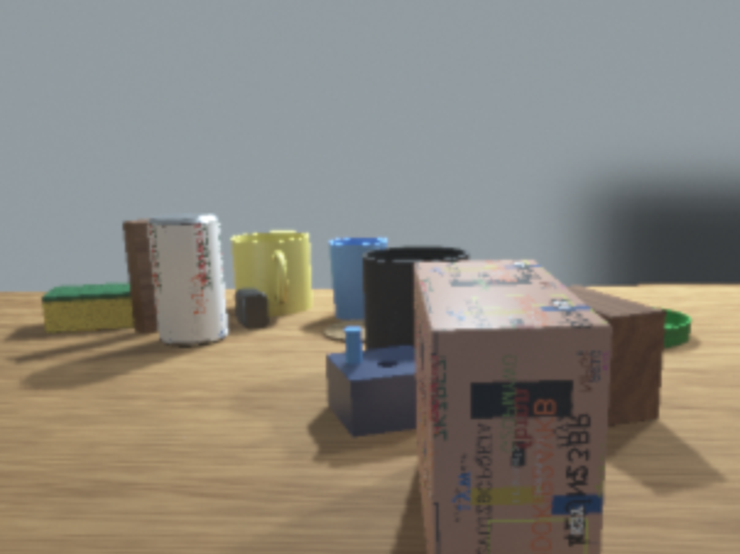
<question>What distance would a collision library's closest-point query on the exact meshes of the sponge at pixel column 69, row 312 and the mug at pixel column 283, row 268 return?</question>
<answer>Roughly 101 mm.</answer>
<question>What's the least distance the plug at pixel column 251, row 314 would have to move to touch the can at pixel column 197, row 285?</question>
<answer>Roughly 23 mm.</answer>
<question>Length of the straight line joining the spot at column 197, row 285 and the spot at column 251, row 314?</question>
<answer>Roughly 86 mm.</answer>
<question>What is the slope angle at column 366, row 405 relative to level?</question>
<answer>Roughly 90 deg.</answer>
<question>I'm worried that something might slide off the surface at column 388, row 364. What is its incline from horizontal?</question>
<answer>Roughly 1 deg.</answer>
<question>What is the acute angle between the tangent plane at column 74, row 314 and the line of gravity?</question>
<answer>Roughly 1 deg.</answer>
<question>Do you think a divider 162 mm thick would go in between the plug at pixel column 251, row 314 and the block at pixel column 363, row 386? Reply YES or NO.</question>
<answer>YES.</answer>
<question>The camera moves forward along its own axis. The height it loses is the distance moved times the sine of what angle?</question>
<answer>Roughly 10 deg.</answer>
